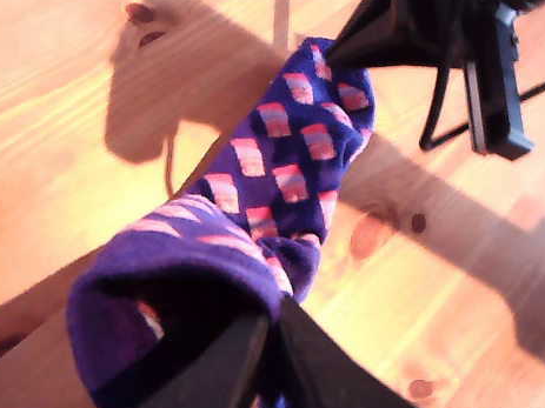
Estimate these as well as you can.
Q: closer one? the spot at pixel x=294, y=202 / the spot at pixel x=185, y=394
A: spot at pixel x=185, y=394
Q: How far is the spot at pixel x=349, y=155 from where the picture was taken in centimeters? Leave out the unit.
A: 31.1
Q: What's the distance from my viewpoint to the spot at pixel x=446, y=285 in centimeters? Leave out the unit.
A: 35.1
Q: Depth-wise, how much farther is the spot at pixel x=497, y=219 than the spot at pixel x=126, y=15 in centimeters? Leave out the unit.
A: 6.7
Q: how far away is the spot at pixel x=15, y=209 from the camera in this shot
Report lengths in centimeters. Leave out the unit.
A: 26.5
